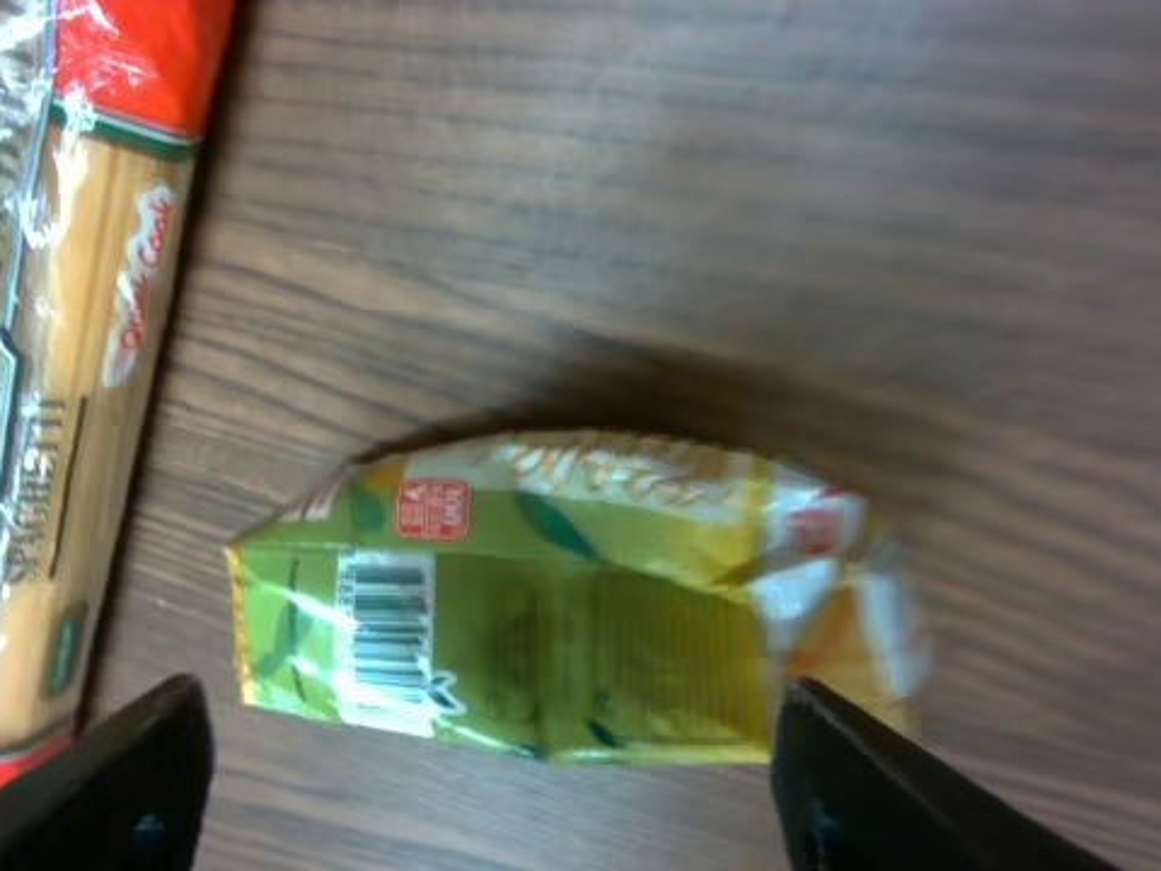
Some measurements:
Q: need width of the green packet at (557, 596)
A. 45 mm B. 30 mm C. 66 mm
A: C.
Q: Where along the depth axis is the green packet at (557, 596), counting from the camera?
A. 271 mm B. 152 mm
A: B.
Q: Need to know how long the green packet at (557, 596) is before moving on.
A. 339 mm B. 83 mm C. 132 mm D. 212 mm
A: C.
